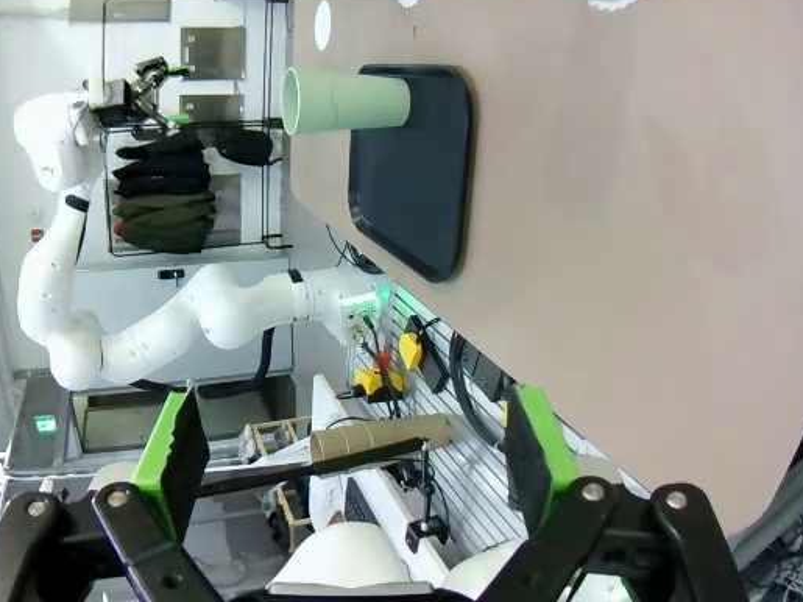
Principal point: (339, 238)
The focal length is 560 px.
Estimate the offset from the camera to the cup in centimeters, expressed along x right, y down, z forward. (0.8, -17.6, 68.9)
